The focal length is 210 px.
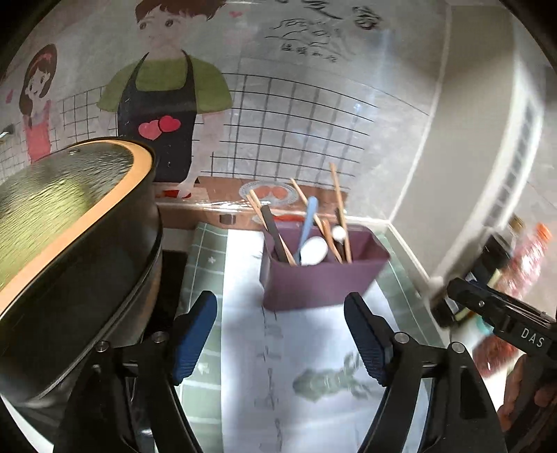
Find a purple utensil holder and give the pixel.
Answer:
[324, 278]

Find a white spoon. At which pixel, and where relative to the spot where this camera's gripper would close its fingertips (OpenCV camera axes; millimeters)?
[313,251], offset (50, -11, 179)

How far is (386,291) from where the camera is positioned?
38.0cm

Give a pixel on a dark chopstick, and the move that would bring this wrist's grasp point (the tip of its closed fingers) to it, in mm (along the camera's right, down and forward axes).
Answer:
(275,233), offset (-5, -37, 170)

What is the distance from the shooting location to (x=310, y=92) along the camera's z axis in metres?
0.301

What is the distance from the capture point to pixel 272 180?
401 mm

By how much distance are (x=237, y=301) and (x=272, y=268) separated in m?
0.097

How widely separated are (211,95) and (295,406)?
1.524 ft

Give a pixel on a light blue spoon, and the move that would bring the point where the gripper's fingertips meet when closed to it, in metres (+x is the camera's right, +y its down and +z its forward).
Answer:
(307,227), offset (0.042, -0.047, 0.184)

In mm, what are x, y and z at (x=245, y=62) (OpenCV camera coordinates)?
(-53, -273, 257)

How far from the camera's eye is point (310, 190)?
1.390ft

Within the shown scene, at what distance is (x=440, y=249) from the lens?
0.334 metres

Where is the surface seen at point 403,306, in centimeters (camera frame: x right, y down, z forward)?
(24.1, 13.9, 35.1)

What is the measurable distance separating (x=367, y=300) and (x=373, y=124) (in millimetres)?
333

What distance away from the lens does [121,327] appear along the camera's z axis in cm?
10.5

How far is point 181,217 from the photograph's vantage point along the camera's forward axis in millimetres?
407

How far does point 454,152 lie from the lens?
0.937ft

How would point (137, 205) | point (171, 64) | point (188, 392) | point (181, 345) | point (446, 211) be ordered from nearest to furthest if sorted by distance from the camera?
1. point (181, 345)
2. point (137, 205)
3. point (188, 392)
4. point (171, 64)
5. point (446, 211)

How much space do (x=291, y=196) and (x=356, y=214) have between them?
16.5 cm

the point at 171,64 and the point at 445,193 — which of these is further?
the point at 445,193

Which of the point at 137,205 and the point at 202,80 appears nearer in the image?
the point at 137,205

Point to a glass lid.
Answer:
[69,215]
